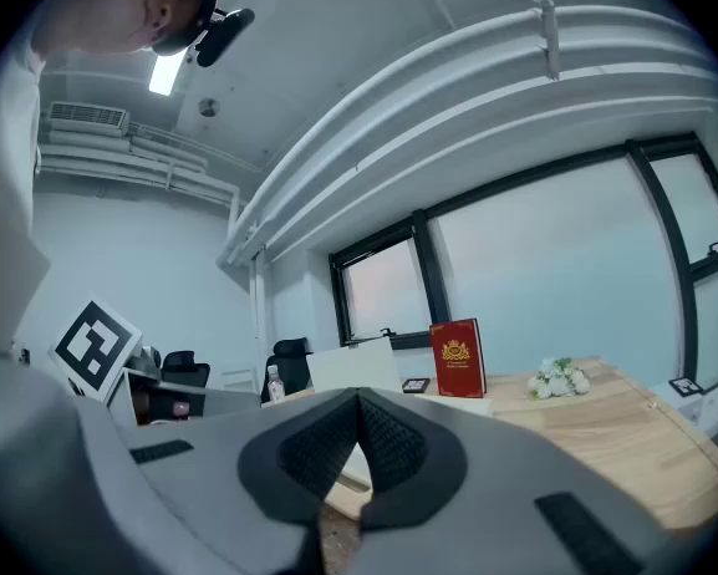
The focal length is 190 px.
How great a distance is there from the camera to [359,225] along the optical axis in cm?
139.6

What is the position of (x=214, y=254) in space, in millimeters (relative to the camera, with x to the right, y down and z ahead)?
(-1693, -399, 1880)

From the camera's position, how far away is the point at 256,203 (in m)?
1.19

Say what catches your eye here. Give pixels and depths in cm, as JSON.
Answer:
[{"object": "lid", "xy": [351, 369], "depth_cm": 50.4}]

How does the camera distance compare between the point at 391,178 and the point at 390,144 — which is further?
the point at 391,178

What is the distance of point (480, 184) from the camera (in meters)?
1.03

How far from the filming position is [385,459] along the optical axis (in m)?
0.07

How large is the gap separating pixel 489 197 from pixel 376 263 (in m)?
0.97

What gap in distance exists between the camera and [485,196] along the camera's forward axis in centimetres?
104.3

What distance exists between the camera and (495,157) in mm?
810

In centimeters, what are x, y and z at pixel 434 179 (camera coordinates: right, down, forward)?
(45.3, -64.7, 100.2)

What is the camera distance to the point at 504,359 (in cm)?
92.0

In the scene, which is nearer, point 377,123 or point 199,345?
point 377,123

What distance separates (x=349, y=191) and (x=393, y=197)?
34.1 cm

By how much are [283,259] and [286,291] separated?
351 millimetres

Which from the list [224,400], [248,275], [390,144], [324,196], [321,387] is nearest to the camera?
[224,400]

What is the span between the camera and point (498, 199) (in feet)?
3.29

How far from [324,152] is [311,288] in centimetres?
103.0
